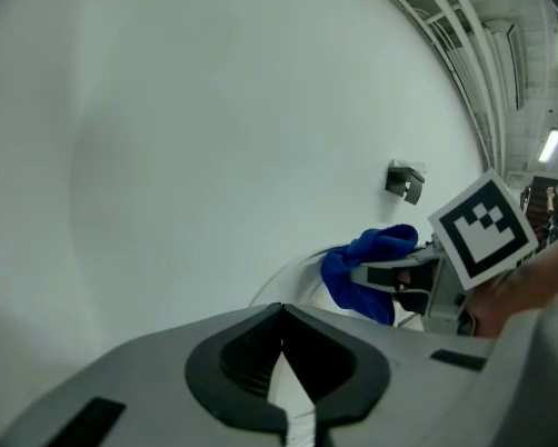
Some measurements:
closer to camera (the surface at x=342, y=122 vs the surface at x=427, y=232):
The surface at x=342, y=122
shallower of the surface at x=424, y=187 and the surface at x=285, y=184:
The surface at x=285, y=184
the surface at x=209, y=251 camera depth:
42.5 cm
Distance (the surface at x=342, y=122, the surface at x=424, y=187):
66.0 cm
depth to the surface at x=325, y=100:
44.2 cm
